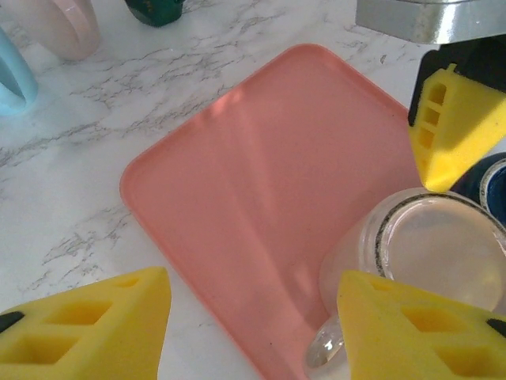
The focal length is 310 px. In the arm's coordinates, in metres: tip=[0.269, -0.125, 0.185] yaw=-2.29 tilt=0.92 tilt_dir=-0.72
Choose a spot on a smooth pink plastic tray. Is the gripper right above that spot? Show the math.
Smooth pink plastic tray: at (245, 195)
Going straight down, the gripper lands at: (257, 307)
Error right in the image ≈ -0.011 m
Error up in the image ≈ 0.098 m
Image right, in the arm's axes = (cos(yaw), sin(yaw)) = (cos(-2.29), sin(-2.29)) = (-0.659, -0.752)
Image up, in the arm's axes = (-sin(yaw), cos(yaw)) = (0.752, -0.659)
Move = error right × image right + error up × image up = -0.011 × (-0.659, -0.752) + 0.098 × (0.752, -0.659) = (0.081, -0.056) m
Goal = tip + move = (0.269, -0.125) + (0.081, -0.056) = (0.350, -0.181) m
Length of the move = √(0.081² + (-0.056)²) = 0.098 m
Lined up (within 0.02 m)? 0.098 ≥ 0.02, so no
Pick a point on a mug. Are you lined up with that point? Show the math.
Mug: at (64, 36)
Going straight down, the gripper lands at: (257, 307)
Error right in the image ≈ -0.205 m
Error up in the image ≈ 0.263 m
Image right, in the arm's axes = (cos(yaw), sin(yaw)) = (cos(-2.29), sin(-2.29)) = (-0.659, -0.752)
Image up, in the arm's axes = (-sin(yaw), cos(yaw)) = (0.752, -0.659)
Move = error right × image right + error up × image up = -0.205 × (-0.659, -0.752) + 0.263 × (0.752, -0.659) = (0.333, -0.019) m
Goal = tip + move = (0.269, -0.125) + (0.333, -0.019) = (0.602, -0.144) m
Length of the move = √(0.333² + (-0.019)²) = 0.334 m
Lined up (within 0.02 m)? 0.334 ≥ 0.02, so no
